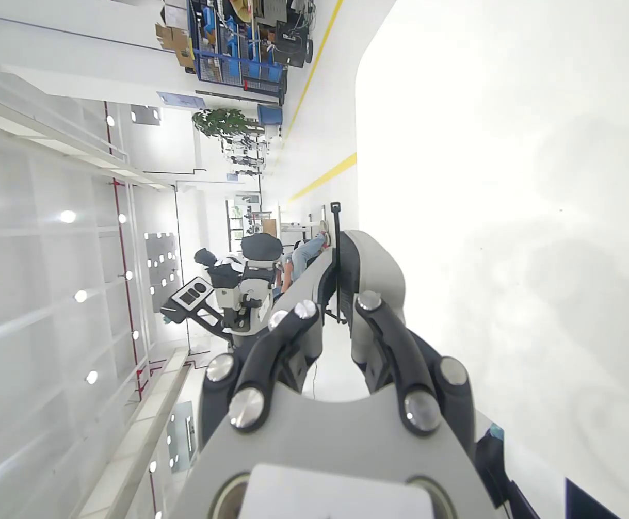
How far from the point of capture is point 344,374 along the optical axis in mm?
2674

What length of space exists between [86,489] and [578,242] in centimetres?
724.2

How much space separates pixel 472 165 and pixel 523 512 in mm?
822

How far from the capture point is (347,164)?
2.131 metres

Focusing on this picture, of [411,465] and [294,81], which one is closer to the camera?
[411,465]

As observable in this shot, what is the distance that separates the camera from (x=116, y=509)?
4.324m

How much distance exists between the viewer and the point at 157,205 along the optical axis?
21.704ft

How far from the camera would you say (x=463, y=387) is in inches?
2.47

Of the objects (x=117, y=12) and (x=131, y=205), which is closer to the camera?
(x=117, y=12)

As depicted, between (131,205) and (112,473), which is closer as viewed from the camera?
(112,473)

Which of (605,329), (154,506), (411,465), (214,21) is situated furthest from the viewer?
(154,506)

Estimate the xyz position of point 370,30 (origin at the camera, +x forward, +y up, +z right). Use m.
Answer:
(1.563, 1.695, 0.416)

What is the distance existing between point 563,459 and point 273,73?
217.19 inches

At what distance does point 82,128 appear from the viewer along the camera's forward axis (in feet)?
15.557

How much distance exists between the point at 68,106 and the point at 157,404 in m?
6.280

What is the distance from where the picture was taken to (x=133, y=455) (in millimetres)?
5003

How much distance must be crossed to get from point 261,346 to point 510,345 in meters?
0.262

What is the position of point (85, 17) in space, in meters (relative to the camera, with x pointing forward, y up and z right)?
(3.796, 3.909, -3.665)

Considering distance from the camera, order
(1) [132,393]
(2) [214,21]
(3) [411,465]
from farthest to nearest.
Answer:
(1) [132,393] > (2) [214,21] > (3) [411,465]

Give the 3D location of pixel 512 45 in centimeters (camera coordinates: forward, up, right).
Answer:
(18.4, 19.9, 18.5)

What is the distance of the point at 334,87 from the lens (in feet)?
7.510

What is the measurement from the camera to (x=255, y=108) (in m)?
4.982

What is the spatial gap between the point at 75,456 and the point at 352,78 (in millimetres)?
7075
